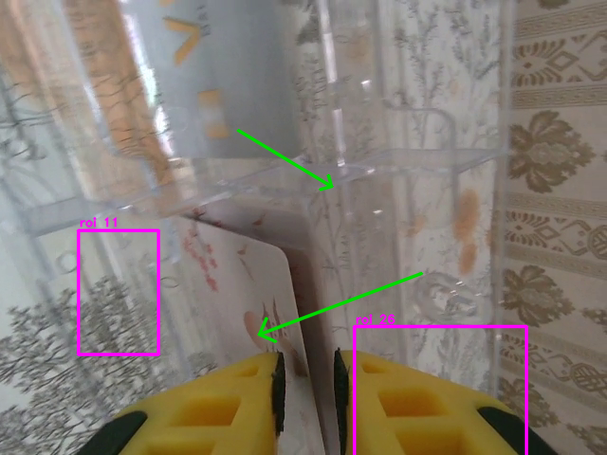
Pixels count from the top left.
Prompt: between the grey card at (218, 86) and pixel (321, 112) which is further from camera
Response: pixel (321, 112)

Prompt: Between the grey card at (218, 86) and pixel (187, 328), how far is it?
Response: approximately 97 mm

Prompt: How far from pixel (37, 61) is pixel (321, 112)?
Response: approximately 111 mm

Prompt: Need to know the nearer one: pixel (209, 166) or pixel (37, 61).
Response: pixel (37, 61)

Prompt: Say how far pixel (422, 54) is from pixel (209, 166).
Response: approximately 151 mm

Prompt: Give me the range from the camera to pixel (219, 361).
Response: approximately 163 mm

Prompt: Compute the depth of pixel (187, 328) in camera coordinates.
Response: approximately 153 mm

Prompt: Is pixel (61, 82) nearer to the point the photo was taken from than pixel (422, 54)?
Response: yes

